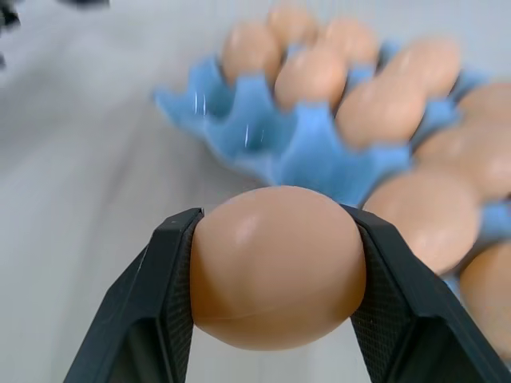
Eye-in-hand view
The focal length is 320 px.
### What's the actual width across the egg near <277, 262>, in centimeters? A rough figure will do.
I'd put it at 4cm.

